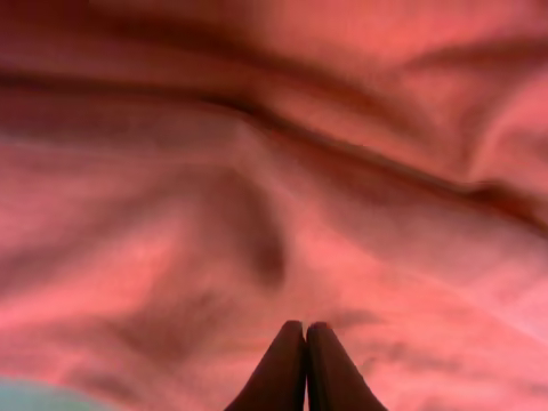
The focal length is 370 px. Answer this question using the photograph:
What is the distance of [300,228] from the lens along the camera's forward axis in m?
0.106

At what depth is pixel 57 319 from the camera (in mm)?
127

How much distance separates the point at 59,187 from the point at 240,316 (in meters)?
0.066

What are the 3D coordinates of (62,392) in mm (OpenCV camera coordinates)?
(-75, 67, 138)

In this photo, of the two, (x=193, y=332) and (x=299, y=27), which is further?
(x=193, y=332)

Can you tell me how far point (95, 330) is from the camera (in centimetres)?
13.0

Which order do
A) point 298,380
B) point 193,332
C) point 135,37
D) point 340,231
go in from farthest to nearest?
point 193,332
point 340,231
point 135,37
point 298,380

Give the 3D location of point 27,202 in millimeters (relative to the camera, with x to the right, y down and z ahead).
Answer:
(-67, -1, 106)

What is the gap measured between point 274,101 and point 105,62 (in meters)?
0.040

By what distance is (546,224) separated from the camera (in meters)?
0.105

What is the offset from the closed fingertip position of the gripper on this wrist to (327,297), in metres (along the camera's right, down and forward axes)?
(0.010, -0.005, 0.025)

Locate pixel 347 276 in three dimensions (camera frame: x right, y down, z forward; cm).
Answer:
(2.3, 2.2, 11.5)

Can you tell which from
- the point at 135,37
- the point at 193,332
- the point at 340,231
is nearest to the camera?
the point at 135,37

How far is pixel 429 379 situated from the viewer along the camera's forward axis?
138 mm

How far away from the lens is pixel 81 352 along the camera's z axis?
134 mm

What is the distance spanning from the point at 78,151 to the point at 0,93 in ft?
0.068

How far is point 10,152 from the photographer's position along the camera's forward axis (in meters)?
0.100

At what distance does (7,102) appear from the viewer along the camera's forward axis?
0.095 m

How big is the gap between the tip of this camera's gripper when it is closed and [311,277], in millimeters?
25

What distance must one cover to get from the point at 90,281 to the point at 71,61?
2.55 inches

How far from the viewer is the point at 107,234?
0.365 feet

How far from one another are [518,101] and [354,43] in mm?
44

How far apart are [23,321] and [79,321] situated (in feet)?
0.055

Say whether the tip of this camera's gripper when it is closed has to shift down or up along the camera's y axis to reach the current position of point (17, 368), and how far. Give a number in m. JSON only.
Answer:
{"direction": "down", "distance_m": 0.022}

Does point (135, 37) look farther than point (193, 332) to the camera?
No

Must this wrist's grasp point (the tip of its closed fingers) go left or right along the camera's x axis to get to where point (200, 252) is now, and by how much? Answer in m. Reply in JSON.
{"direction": "left", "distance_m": 0.030}

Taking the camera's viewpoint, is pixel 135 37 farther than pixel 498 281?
No
